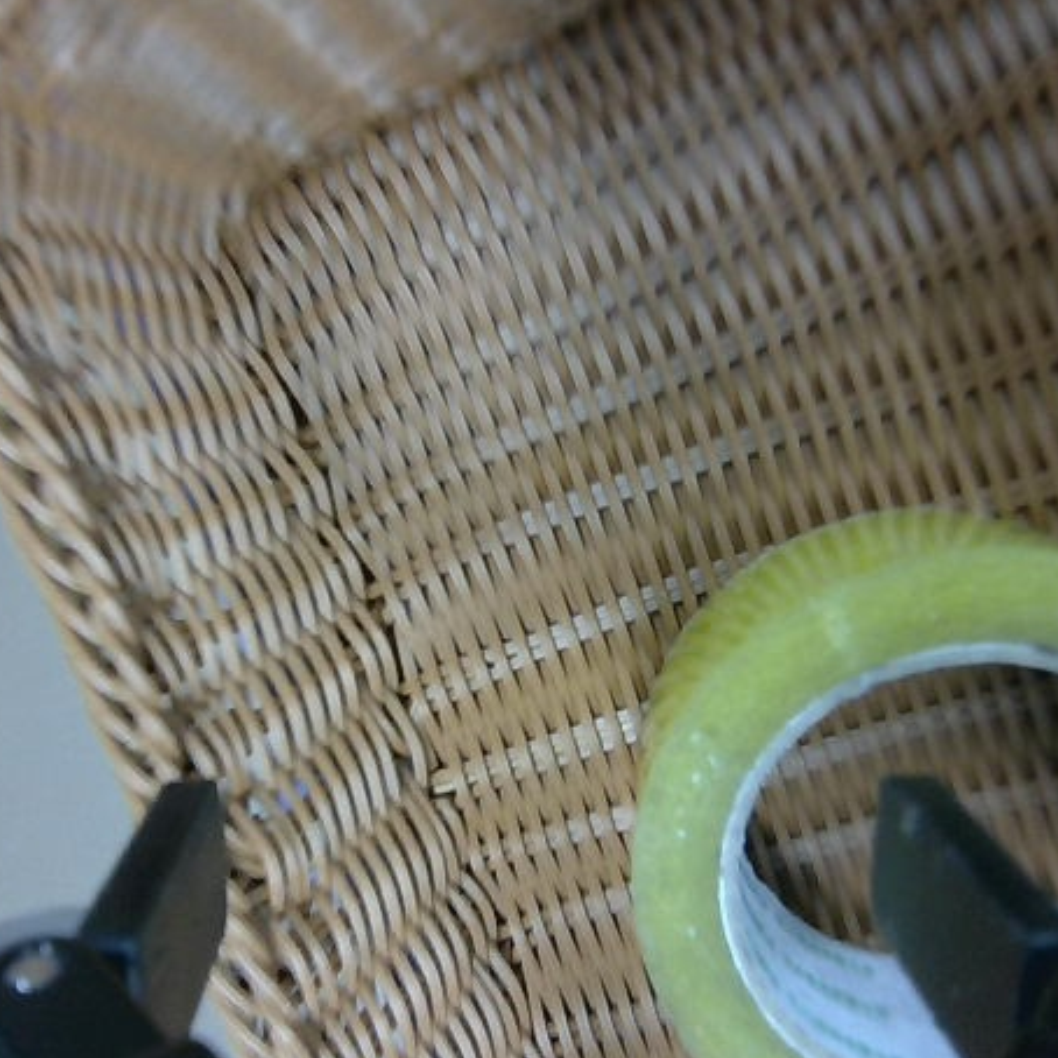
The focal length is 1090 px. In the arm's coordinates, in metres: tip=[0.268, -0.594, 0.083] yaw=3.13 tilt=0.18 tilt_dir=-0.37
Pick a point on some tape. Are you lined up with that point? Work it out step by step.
Tape: pixel (788, 1012)
Where the gripper would land: (592, 662)
Error right in the image: about 0.039 m
Error up in the image: about -0.052 m
Image right, in the arm's axes = (cos(yaw), sin(yaw)) = (cos(3.13), sin(3.13)) = (-1.000, 0.012)
Image up, in the arm's axes = (-sin(yaw), cos(yaw)) = (-0.012, -1.000)
Move = error right * image right + error up * image up = 0.039 * (-1.000, 0.012) + (-0.052) * (-0.012, -1.000) = (-0.038, 0.052) m
Goal = tip + move = (0.268, -0.594) + (-0.038, 0.052) = (0.230, -0.542) m
Distance to move = sqrt((-0.038)^2 + 0.052^2) = 0.064 m
Lined up (within 0.02 m)? 0.064 >= 0.02, so no
